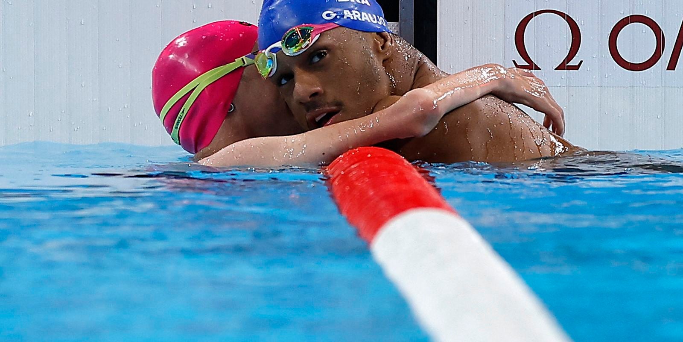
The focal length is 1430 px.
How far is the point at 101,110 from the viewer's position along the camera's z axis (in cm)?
1030

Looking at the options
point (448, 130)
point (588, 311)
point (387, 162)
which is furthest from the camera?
point (448, 130)

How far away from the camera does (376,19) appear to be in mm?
5383

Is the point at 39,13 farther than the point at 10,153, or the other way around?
the point at 39,13

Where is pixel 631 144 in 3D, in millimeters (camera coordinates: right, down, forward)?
(2152, -198, 10617)

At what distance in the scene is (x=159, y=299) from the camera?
1.65 metres

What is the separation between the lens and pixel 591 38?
1024 cm

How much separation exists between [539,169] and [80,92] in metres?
6.52

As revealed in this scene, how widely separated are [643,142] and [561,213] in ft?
26.5

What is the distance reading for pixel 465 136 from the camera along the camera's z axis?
4.75m

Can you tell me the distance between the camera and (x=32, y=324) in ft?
4.87

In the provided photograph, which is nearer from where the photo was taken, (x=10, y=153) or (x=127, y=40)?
(x=10, y=153)

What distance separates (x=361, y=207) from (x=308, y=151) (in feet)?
6.48

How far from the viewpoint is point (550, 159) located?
4.86m

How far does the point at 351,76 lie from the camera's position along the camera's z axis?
4922 mm

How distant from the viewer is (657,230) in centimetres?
241

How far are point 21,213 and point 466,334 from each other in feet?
6.11

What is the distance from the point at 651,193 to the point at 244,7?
7.41m

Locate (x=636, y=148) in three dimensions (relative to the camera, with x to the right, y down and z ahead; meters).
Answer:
(2.17, -0.17, 10.57)

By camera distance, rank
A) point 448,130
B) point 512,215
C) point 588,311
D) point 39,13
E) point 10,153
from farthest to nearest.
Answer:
point 39,13, point 10,153, point 448,130, point 512,215, point 588,311

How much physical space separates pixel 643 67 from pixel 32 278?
349 inches

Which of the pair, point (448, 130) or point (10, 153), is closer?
point (448, 130)

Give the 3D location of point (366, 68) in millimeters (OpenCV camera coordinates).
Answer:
(88, -354, 4965)
